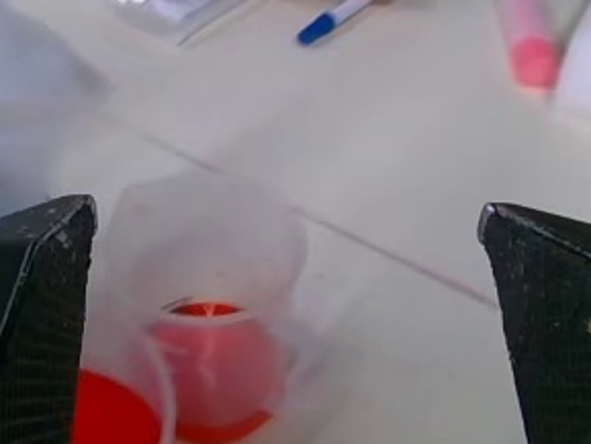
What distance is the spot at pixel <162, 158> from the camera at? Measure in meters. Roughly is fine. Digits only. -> 0.47
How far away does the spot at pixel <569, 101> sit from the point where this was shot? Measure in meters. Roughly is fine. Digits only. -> 0.51
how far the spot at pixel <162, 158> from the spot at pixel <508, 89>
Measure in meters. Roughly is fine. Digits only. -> 0.22
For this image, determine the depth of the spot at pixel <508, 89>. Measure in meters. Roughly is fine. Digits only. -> 0.53
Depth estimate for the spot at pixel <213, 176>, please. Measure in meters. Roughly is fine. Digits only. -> 0.46
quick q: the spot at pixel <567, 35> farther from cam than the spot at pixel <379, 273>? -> yes
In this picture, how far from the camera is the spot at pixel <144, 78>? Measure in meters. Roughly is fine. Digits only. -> 0.53
